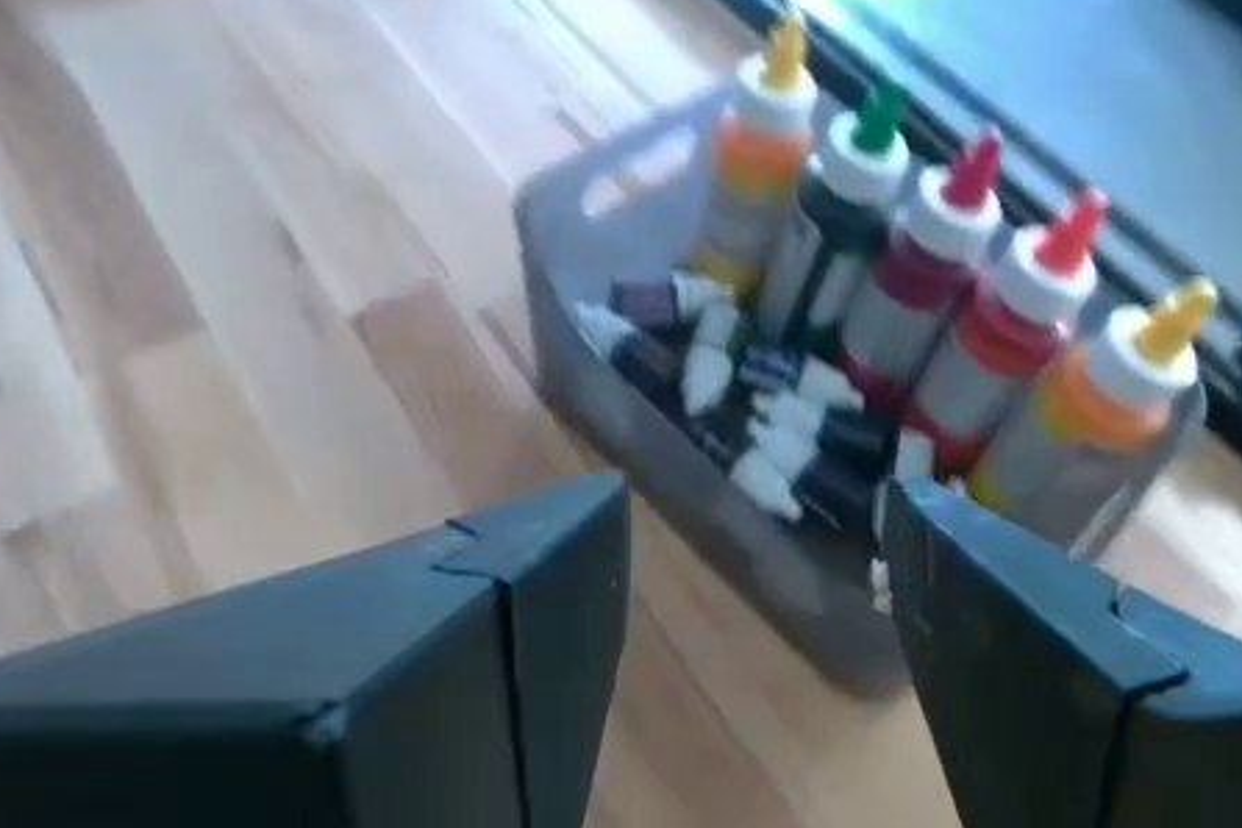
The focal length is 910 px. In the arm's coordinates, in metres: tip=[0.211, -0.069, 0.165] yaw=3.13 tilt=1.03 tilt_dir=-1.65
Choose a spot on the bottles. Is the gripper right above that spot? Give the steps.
Bottles: pixel (932, 270)
Going straight down, the gripper lands at: (649, 820)
Gap right in the picture ≈ 0.082 m
Gap up in the picture ≈ 0.150 m
Picture right, in the arm's axes = (cos(yaw), sin(yaw)) = (cos(3.13), sin(3.13)) = (-1.000, 0.012)
Picture up, in the arm's axes = (-sin(yaw), cos(yaw)) = (-0.012, -1.000)
Move = gap right × picture right + gap up × picture up = 0.082 × (-1.000, 0.012) + 0.150 × (-0.012, -1.000) = (-0.084, -0.149) m
New position = tip + move = (0.211, -0.069) + (-0.084, -0.149) = (0.127, -0.218) m
Distance to move = √((-0.084)² + (-0.149)²) = 0.171 m
Lined up (within 0.02 m)? 0.171 ≥ 0.02, so no
